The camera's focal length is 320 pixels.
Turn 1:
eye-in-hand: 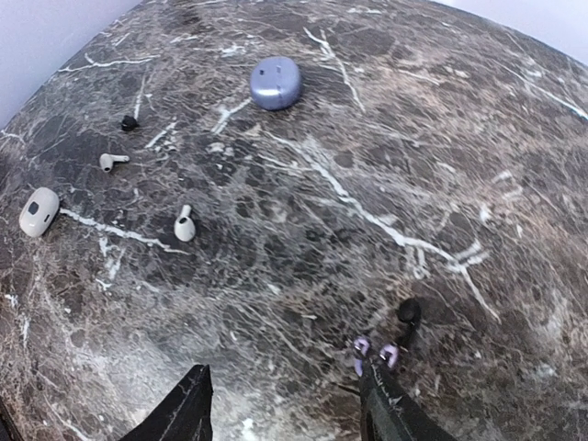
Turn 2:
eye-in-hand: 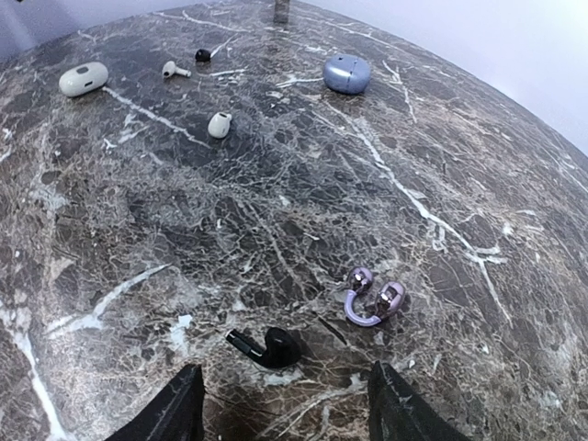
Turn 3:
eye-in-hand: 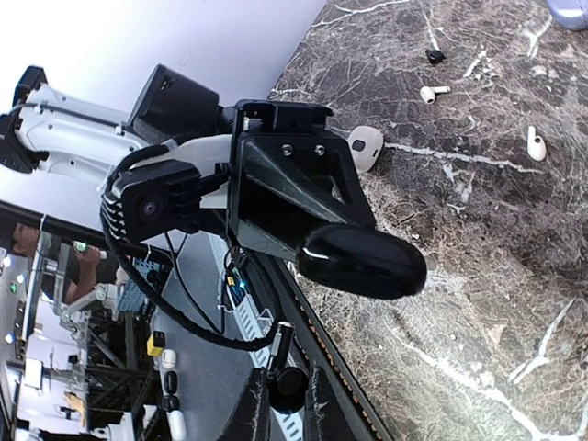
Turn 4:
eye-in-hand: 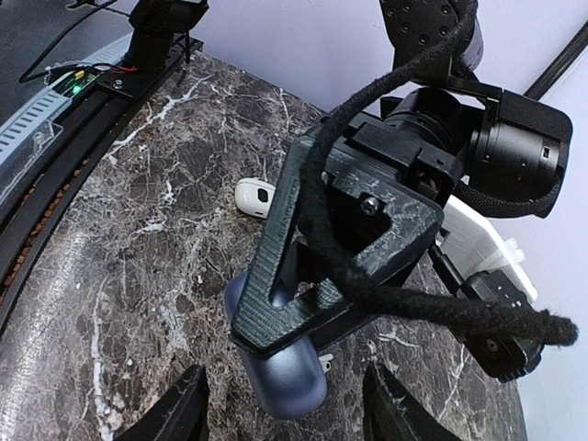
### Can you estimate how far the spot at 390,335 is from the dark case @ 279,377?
About 11.1 inches.

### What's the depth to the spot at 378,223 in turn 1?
8.2 inches from the camera.

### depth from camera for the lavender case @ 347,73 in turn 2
It's about 10.5 inches away.

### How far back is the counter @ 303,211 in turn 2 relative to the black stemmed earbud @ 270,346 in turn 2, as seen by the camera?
I'd say 2.4 inches.

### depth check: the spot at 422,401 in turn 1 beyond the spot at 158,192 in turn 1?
No

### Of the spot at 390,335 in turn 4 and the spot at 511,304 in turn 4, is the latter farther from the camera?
No

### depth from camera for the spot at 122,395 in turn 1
It's roughly 7.1 inches from the lens.

